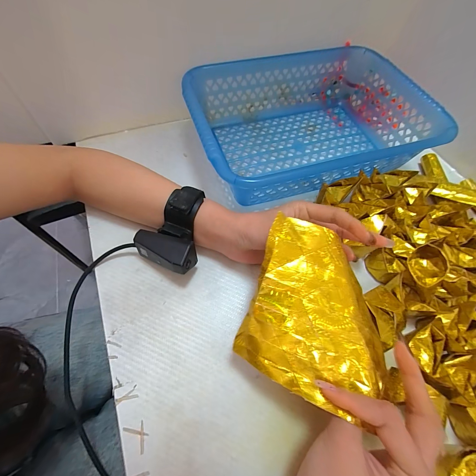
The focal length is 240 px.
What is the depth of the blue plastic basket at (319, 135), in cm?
36.2
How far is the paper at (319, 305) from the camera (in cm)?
19.9
